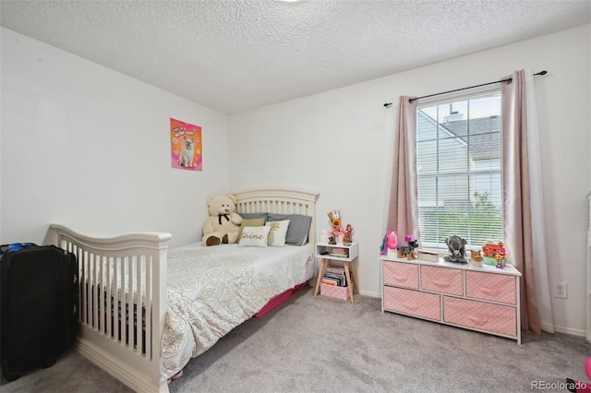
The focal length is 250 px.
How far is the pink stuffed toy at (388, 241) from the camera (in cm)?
234.6
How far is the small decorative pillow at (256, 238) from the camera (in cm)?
281.6
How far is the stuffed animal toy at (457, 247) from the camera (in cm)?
208.2
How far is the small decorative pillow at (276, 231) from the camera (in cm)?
284.7
